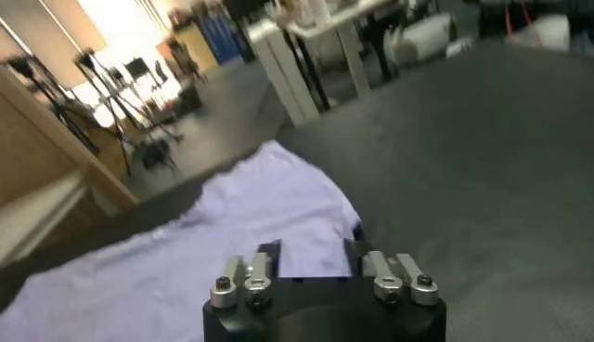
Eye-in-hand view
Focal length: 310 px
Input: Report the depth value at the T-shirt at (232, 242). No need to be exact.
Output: 37 cm
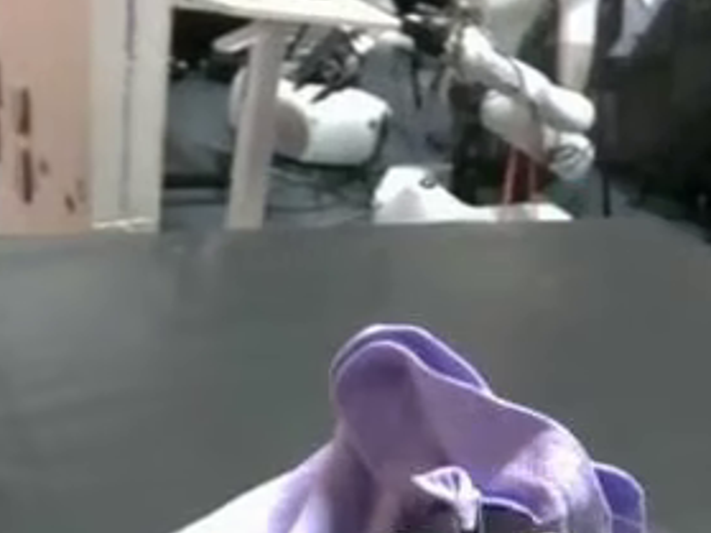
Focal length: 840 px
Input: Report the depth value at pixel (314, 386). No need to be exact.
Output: 49 cm
